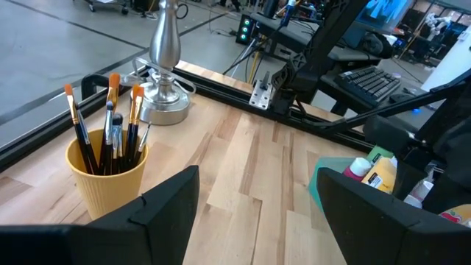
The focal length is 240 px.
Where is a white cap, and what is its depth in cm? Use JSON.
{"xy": [360, 166], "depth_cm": 39.3}
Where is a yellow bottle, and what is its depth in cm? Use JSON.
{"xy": [380, 177], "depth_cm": 34.0}
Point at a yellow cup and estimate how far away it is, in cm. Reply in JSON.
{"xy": [108, 191], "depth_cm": 25.1}
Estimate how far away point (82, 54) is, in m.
2.43
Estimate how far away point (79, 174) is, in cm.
23.1
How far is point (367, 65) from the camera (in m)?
1.05
